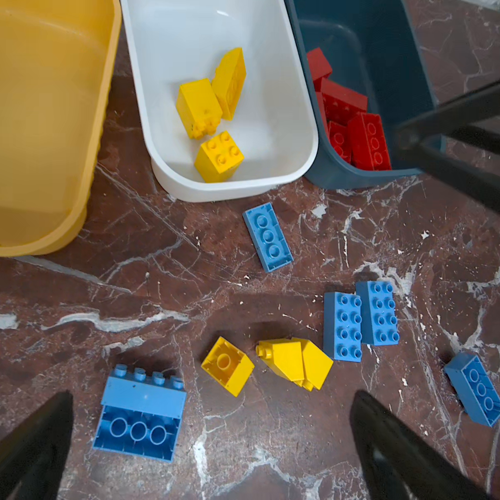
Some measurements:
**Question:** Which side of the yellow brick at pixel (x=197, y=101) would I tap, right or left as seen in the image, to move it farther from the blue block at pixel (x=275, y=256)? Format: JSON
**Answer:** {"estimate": "right"}

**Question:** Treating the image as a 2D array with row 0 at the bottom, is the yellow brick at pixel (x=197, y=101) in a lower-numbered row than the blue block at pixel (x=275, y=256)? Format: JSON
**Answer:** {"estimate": "no"}

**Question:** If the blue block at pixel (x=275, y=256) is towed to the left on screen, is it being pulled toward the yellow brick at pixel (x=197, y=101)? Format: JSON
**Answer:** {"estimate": "yes"}

